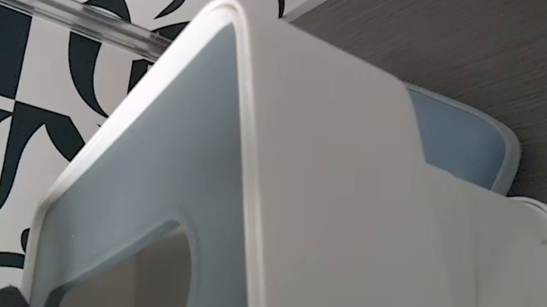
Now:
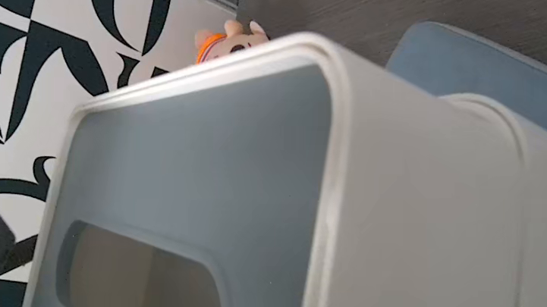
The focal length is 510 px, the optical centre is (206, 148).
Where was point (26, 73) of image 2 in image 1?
[12, 150]
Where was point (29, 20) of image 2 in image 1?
[14, 100]
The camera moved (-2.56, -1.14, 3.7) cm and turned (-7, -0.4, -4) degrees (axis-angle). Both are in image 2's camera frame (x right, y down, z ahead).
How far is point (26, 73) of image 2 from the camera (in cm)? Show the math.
Match in image 1: (12, 150)
Lens distortion: small
With the camera's turn undone = (12, 150) rotated by (7, 0.4, 4) degrees = (17, 74)
Parallax in x = 17 - 26 = -9 px, too small to triangulate
Depth: about 67.3 cm
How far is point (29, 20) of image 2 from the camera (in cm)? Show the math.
Match in image 1: (14, 100)
Lens distortion: small, but non-square pixels can throw off triangulation
Depth: about 67.4 cm
